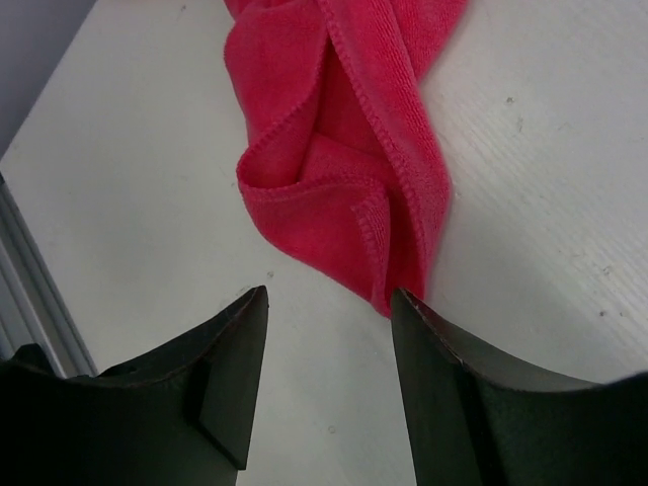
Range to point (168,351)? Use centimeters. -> 8.6 cm
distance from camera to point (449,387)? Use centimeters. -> 7.6 cm
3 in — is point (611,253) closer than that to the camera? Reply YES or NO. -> NO
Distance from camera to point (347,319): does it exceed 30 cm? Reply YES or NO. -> NO
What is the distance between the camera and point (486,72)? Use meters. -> 0.185 m
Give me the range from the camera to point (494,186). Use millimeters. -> 183 mm
